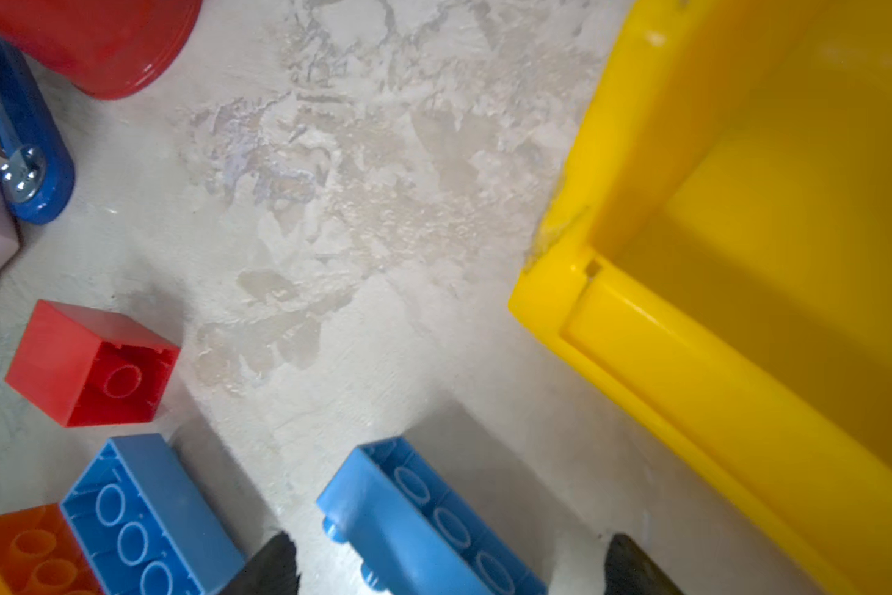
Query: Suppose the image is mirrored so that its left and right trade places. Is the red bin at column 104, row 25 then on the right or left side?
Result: Right
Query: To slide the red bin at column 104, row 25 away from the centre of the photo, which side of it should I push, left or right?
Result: Right
